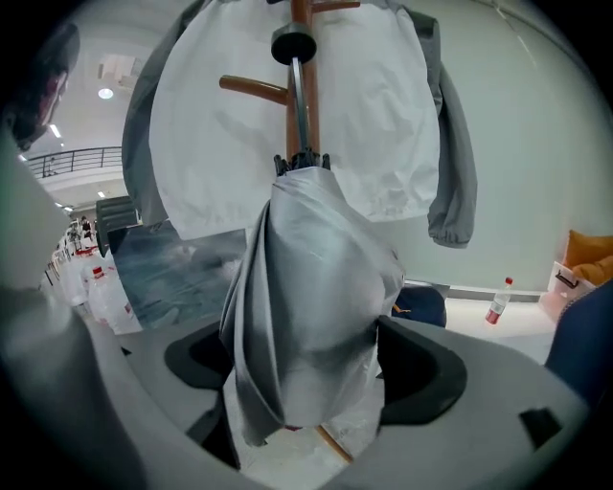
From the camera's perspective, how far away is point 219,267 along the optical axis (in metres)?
0.449

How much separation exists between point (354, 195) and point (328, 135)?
0.091m

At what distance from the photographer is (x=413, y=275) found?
0.577 m

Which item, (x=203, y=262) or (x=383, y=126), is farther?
(x=203, y=262)

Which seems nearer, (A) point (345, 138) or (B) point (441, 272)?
(A) point (345, 138)

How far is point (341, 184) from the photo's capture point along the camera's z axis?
0.196 metres

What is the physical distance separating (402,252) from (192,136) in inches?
28.88

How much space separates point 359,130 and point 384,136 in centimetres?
3.3

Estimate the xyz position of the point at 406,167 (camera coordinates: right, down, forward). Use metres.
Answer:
(0.126, -0.100, 0.150)

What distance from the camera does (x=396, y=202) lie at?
0.170 meters

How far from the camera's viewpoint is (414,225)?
0.508 metres

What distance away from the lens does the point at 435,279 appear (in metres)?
0.541

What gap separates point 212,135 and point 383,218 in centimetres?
25.8

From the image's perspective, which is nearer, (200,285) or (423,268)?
(200,285)

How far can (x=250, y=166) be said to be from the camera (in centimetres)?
17.3

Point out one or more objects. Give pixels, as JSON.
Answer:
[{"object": "coat rack", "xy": [254, 88]}, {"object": "folded grey umbrella", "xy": [311, 278]}]

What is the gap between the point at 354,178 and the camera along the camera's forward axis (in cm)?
18.5

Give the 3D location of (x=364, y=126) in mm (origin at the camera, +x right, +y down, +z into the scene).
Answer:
(73, -152, 148)
